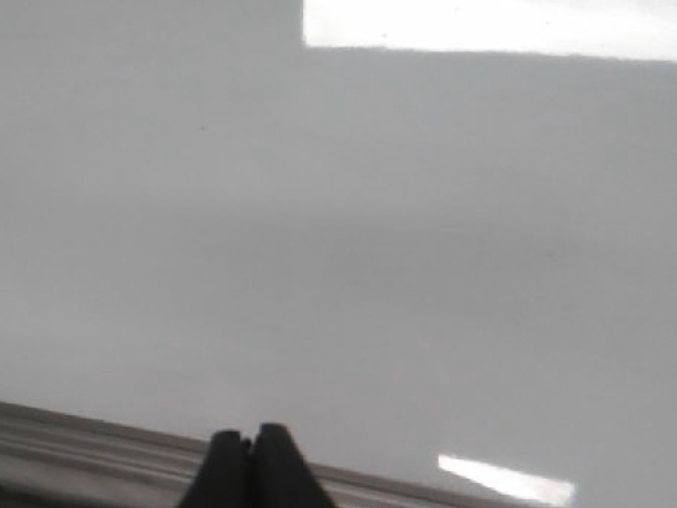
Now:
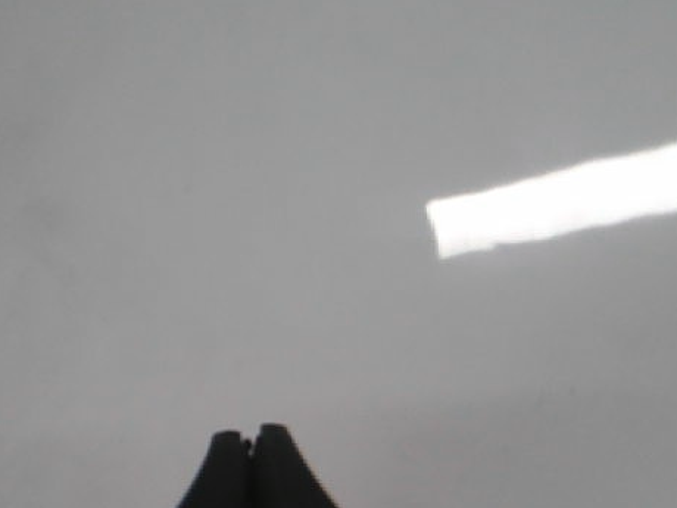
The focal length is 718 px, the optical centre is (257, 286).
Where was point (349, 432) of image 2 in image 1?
[185, 11]
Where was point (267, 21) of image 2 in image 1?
out of view
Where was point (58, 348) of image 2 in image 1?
out of view
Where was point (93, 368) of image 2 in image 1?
out of view
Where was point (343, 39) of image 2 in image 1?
out of view
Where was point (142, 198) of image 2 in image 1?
out of view
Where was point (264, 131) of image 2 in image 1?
out of view
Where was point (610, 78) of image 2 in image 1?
out of view
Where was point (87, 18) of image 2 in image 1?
out of view
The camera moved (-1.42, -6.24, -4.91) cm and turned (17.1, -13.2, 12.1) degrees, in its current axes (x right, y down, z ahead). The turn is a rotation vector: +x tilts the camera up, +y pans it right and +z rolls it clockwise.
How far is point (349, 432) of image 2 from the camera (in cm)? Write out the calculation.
Match in image 1: (185, 11)
Lens distortion: small
Without the rotation = (185, 11) rotated by (-17.1, 13.2, -12.1) degrees = (320, 240)
Parallax in y = 240 - 432 = -192 px
Pixels from centre = 240 - 286 = -46 px
Depth = (focal length * move down - pixels from centre * move ahead) / parallax = (718 * (-6.24) - (-46) * (-4.91)) / (-192) = (-4480.32 - 225.86) / (-192) = -4706.18 / (-192) = 24.5 cm
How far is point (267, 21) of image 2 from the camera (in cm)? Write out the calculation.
Match in image 1: out of view, so can't triangulate
Depth by eye ≈ 32.3 cm
